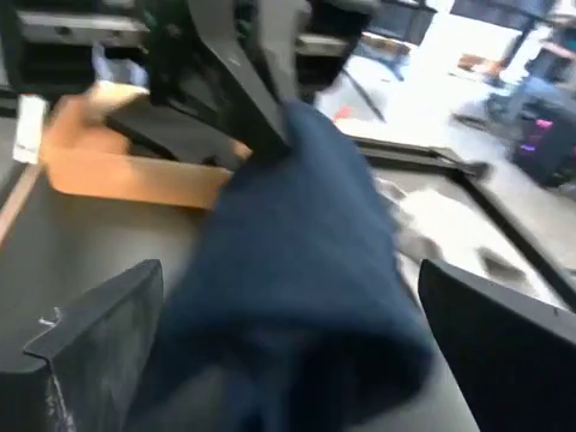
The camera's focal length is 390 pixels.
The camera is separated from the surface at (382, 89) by 4.03 m.
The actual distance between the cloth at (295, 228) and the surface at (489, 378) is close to 0.07 m.
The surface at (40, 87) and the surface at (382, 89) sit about 4.20 m from each other.
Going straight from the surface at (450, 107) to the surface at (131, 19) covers 4.44 m.
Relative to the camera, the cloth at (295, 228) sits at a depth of 0.14 m.
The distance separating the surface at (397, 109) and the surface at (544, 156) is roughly 1.22 m.
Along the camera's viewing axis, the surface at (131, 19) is 0.16 m out.
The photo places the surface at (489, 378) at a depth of 0.08 m.
